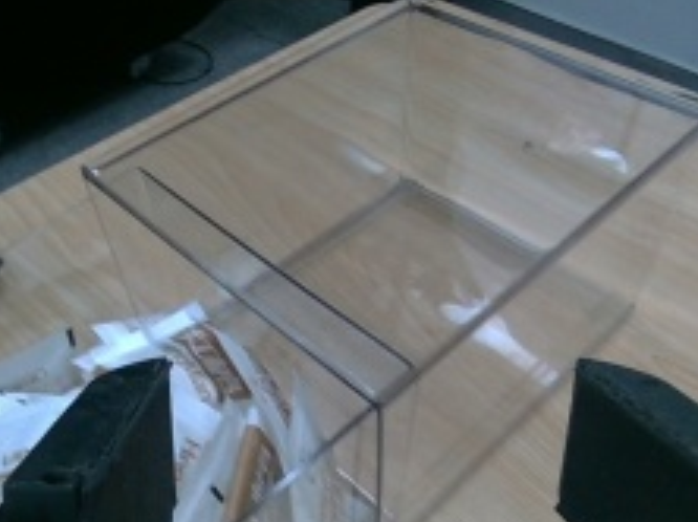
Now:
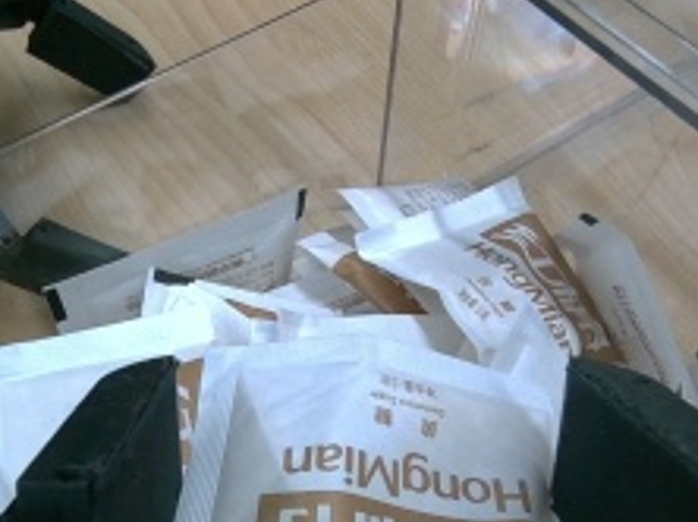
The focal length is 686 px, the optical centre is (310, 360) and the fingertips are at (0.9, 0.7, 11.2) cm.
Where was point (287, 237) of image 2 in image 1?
[66, 359]
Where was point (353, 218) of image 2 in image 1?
[100, 340]
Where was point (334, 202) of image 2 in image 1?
[93, 334]
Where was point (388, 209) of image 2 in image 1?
[123, 332]
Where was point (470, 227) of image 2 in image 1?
[167, 335]
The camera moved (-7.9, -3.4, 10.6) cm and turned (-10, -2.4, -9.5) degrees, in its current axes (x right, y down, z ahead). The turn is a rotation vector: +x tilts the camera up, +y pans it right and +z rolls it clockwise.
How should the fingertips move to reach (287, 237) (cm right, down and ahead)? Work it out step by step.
Same point in image 1: (66, 359)
Lens distortion: small
Without the rotation = (66, 359) rotated by (10, 2.4, 9.5) degrees = (107, 201)
Shift in x = 107 - 287 = -180 px
Pixels from centre = 107 - 310 = -203 px
Depth = (focal length · move right - pixels from centre · move ahead) / shift = (686 · (-7.9) - (-203) · 10.6) / (-180) = (-5419.4 - (-2151.8)) / (-180) = -3267.6 / (-180) = 18.2 cm
Right of the camera = (x - centre x) · depth / focal length = (287 - 310) · 18.2 / 686 = -0.6 cm
Down from the camera = (y - centre y) · depth / focal length = (237 - 360) · 18.2 / 686 = -3.3 cm
Offset = (right, down, depth) - fingertips = (-0.6, -3.3, 18.2) - (0.9, 0.7, 11.2) = (-1.5, -4.0, 7.0) cm
Would closing now pinch that exact spot? no
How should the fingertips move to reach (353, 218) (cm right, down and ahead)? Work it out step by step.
Same point in image 1: (100, 340)
Lens distortion: small
Without the rotation = (100, 340) rotated by (10, 2.4, 9.5) degrees = (142, 187)
Shift in x = 142 - 353 = -211 px
Pixels from centre = 142 - 310 = -168 px
Depth = (focal length · move right - pixels from centre · move ahead) / shift = (686 · (-7.9) - (-168) · 10.6) / (-211) = (-5419.4 - (-1780.8)) / (-211) = -3638.6 / (-211) = 17.2 cm
Right of the camera = (x - centre x) · depth / focal length = (353 - 310) · 17.2 / 686 = 1.1 cm
Down from the camera = (y - centre y) · depth / focal length = (218 - 360) · 17.2 / 686 = -3.6 cm
Offset = (right, down, depth) - fingertips = (1.1, -3.6, 17.2) - (0.9, 0.7, 11.2) = (0.2, -4.3, 6.0) cm
Would closing now pinch that exact spot? no
